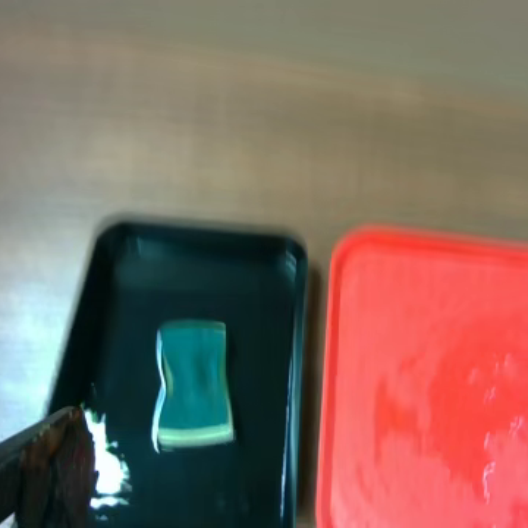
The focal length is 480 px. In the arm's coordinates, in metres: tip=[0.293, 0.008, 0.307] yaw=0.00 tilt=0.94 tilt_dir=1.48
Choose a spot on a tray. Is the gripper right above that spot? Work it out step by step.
Tray: at (170, 273)
Going straight down, the gripper lands at: (278, 492)
Gap right in the picture ≈ -0.111 m
Gap up in the picture ≈ 0.181 m
Picture right, in the arm's axes = (cos(yaw), sin(yaw)) = (cos(0.00), sin(0.00)) = (1.000, 0.000)
Picture up, in the arm's axes = (-sin(yaw), cos(yaw)) = (0.000, 1.000)
Move = gap right × picture right + gap up × picture up = -0.111 × (1.000, 0.000) + 0.181 × (0.000, 1.000) = (-0.111, 0.181) m
Target = tip + move = (0.293, 0.008) + (-0.111, 0.181) = (0.182, 0.189) m
Length of the move = √((-0.111)² + 0.181²) = 0.212 m
Lined up (within 0.02 m)? 0.212 ≥ 0.02, so no
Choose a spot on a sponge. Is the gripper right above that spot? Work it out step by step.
Sponge: at (192, 423)
Going straight down, the gripper lands at: (278, 492)
Gap right in the picture ≈ -0.069 m
Gap up in the picture ≈ 0.045 m
Picture right, in the arm's axes = (cos(yaw), sin(yaw)) = (cos(0.00), sin(0.00)) = (1.000, 0.000)
Picture up, in the arm's axes = (-sin(yaw), cos(yaw)) = (0.000, 1.000)
Move = gap right × picture right + gap up × picture up = -0.069 × (1.000, 0.000) + 0.045 × (0.000, 1.000) = (-0.069, 0.045) m
Target = tip + move = (0.293, 0.008) + (-0.069, 0.045) = (0.224, 0.053) m
Length of the move = √((-0.069)² + 0.045²) = 0.082 m
Lined up (within 0.02 m)? 0.082 ≥ 0.02, so no
